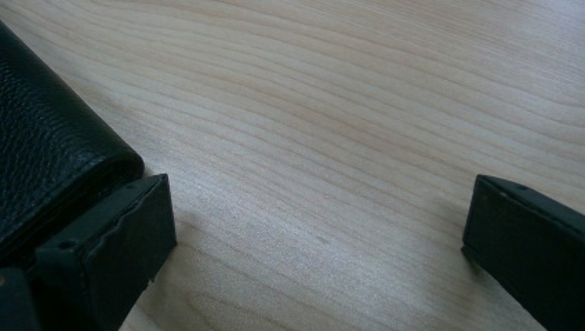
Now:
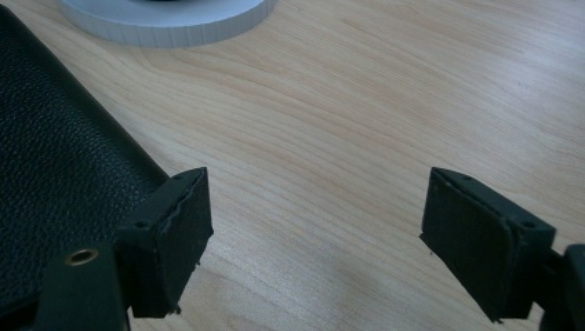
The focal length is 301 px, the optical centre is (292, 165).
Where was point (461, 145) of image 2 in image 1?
[503, 53]
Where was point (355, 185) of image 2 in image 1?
[355, 116]
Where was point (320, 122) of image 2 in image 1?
[309, 41]
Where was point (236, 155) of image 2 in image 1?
[200, 91]
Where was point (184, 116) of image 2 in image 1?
[135, 52]
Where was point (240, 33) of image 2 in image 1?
out of view
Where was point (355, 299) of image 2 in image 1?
[357, 263]
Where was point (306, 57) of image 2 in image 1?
out of view
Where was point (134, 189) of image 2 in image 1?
[49, 139]
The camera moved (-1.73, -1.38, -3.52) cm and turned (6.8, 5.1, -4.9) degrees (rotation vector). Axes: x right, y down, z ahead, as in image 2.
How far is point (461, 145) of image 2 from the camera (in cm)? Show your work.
Match in image 1: (503, 53)
Lens distortion: small
With the camera's turn undone = (503, 53) rotated by (-6.8, -5.1, 4.9) degrees = (466, 113)
Disparity in y = 113 - 145 = -32 px
Pixels from centre = 113 - 165 = -52 px
Depth = (focal length * move down - pixels from centre * move ahead) / disparity = (301 * (-1.38) - (-52) * (-3.52)) / (-32) = (-415.38 - 183.04) / (-32) = -598.42 / (-32) = 18.7 cm
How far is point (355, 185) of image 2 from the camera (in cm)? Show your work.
Match in image 1: (355, 116)
Lens distortion: small
With the camera's turn undone = (355, 116) rotated by (-6.8, -5.1, 4.9) degrees = (329, 157)
Disparity in y = 157 - 185 = -28 px
Pixels from centre = 157 - 165 = -8 px
Depth = (focal length * move down - pixels from centre * move ahead) / disparity = (301 * (-1.38) - (-8) * (-3.52)) / (-28) = (-415.38 - 28.16) / (-28) = -443.54 / (-28) = 15.8 cm
